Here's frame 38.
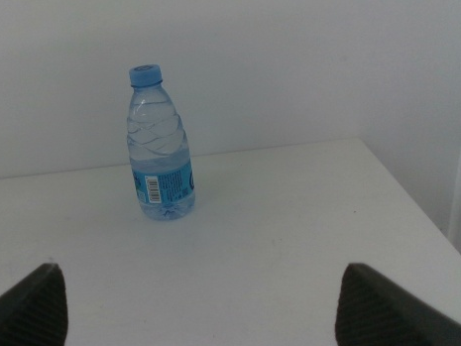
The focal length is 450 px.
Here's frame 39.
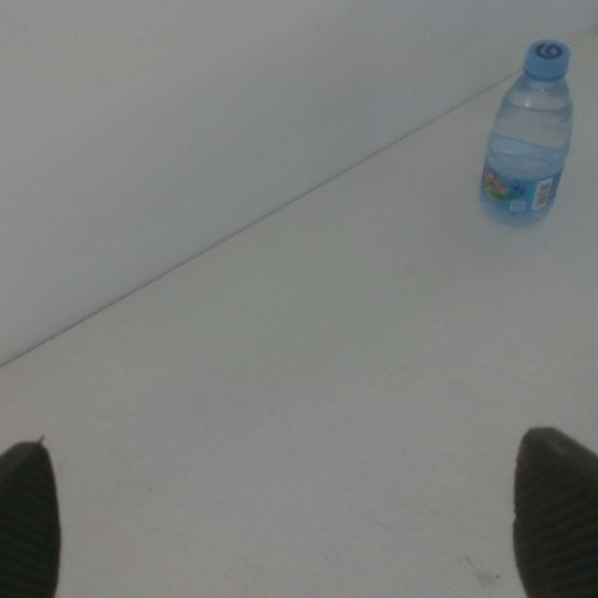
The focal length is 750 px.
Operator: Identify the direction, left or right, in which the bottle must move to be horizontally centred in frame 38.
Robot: right
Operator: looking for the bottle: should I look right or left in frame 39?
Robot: right
